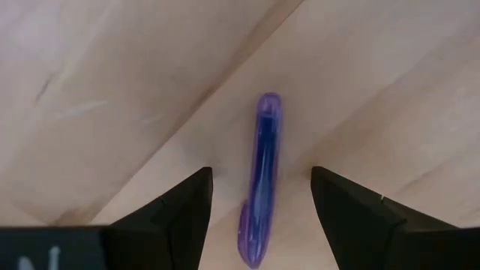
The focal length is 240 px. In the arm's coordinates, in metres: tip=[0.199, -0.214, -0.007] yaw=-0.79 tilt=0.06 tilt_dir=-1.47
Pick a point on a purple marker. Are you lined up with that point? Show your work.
Purple marker: pixel (259, 176)
Going straight down, the gripper lands at: (264, 178)
Gap right in the image ≈ -0.002 m
Gap up in the image ≈ 0.001 m
Image right, in the arm's axes = (cos(yaw), sin(yaw)) = (cos(-0.79), sin(-0.79)) = (0.704, -0.710)
Image up, in the arm's axes = (-sin(yaw), cos(yaw)) = (0.710, 0.704)
Move = gap right × image right + gap up × image up = -0.002 × (0.704, -0.710) + 0.001 × (0.710, 0.704) = (-0.001, 0.002) m
Goal = tip + move = (0.199, -0.214) + (-0.001, 0.002) = (0.198, -0.212) m
Distance to move = √((-0.001)² + 0.002²) = 0.002 m
Lined up (within 0.02 m)? 0.002 < 0.02, so yes
